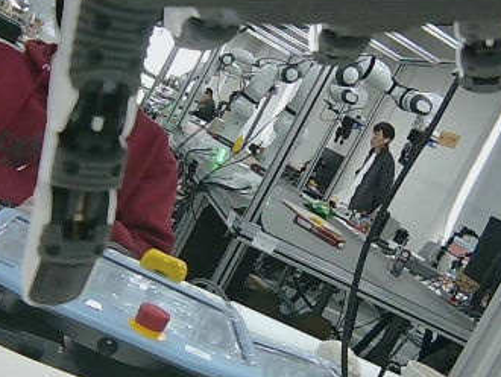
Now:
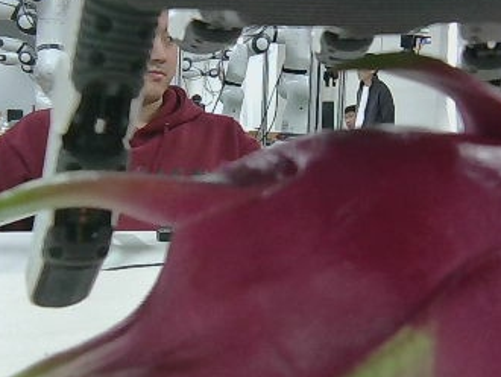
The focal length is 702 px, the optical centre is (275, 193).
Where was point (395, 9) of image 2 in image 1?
on the gripper
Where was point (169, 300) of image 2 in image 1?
out of view
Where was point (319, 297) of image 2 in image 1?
out of view
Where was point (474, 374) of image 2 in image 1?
out of view
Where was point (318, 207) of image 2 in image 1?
out of view
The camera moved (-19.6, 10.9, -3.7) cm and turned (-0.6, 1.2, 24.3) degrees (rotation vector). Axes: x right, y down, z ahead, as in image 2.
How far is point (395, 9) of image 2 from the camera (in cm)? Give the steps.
In image 1: it moves with the camera, so can't triangulate
Estimated depth ≈ 9.4 cm
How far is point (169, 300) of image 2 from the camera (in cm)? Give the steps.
In image 1: out of view, so can't triangulate
Estimated depth ≈ 9.7 cm
